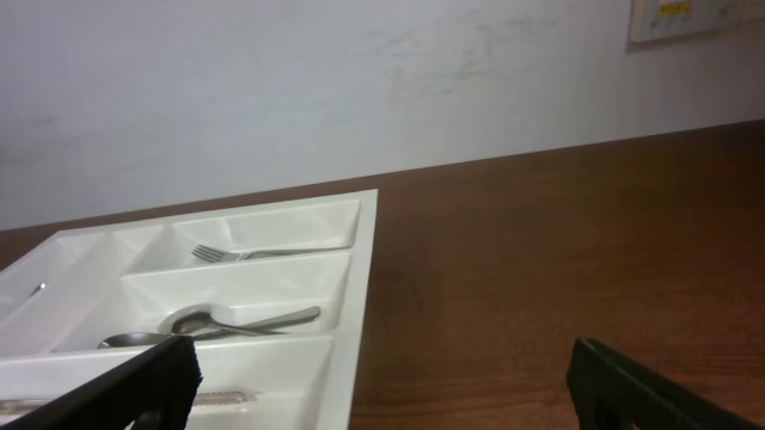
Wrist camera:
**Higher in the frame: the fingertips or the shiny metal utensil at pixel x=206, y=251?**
the shiny metal utensil at pixel x=206, y=251

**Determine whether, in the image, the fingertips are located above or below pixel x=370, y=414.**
above

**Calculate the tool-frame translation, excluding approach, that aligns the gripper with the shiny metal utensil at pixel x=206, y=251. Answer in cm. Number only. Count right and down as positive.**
[-22, 17]

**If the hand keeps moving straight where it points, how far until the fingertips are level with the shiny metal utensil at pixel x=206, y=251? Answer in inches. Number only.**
14

